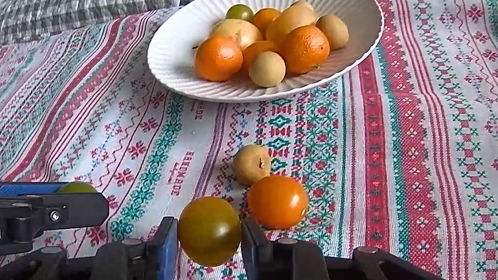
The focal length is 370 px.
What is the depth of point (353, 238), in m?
0.185
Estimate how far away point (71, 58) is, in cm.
45.7
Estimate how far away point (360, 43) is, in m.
0.260
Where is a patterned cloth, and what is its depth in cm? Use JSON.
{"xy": [439, 156], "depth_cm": 20.6}
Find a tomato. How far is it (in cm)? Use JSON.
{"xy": [210, 227], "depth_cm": 13.5}
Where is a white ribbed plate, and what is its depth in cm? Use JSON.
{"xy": [171, 54], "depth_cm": 32.9}
